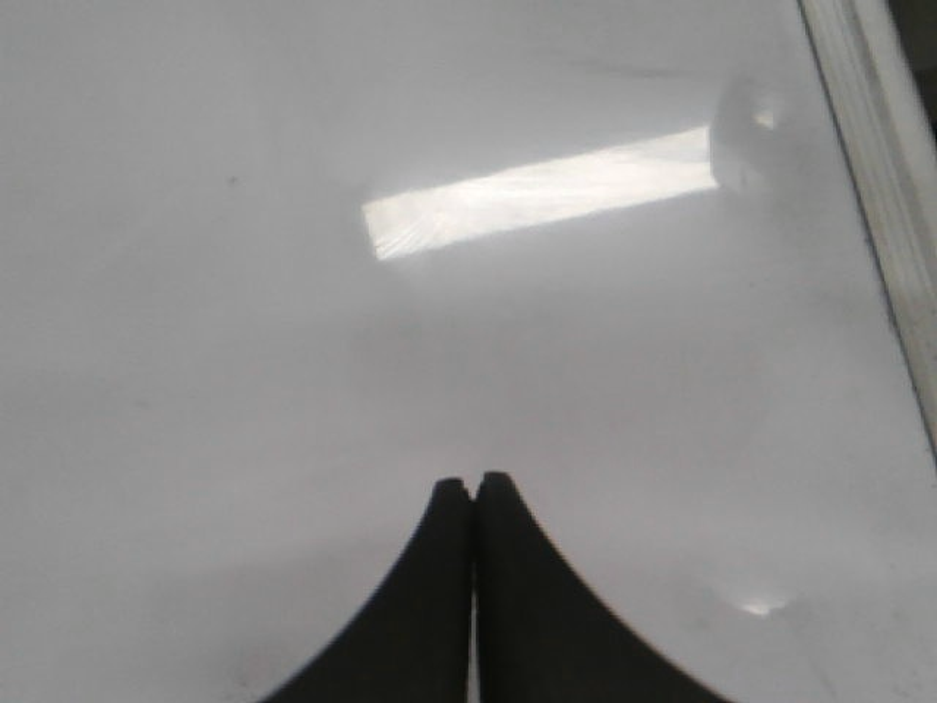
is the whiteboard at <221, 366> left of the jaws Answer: yes
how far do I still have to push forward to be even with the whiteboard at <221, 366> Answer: 8.4 cm
